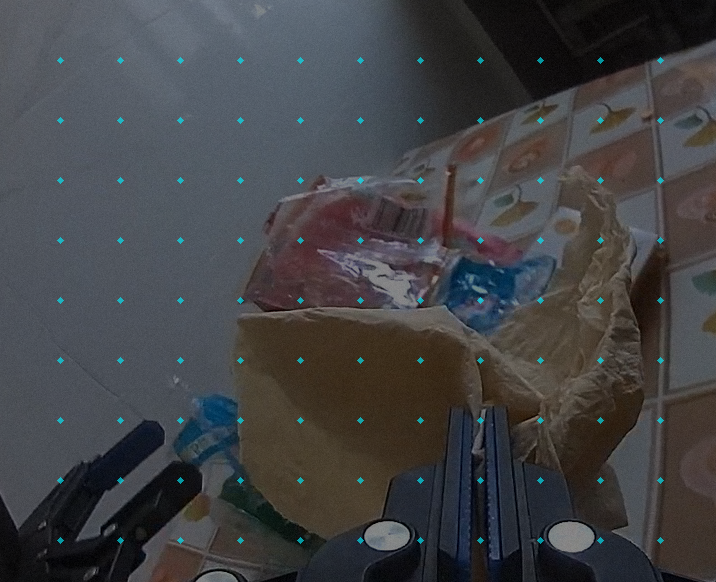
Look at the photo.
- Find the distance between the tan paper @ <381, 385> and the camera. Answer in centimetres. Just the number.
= 14.3
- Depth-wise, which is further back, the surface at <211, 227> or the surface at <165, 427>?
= surface at <211, 227>
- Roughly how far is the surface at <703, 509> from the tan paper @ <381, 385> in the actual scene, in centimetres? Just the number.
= 15.9
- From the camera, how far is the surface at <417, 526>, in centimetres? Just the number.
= 8.4
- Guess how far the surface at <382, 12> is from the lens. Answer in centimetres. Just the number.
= 103.3
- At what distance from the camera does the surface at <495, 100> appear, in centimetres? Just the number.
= 123.6
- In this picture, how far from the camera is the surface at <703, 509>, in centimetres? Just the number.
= 18.9
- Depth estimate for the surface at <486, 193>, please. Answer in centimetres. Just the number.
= 57.1
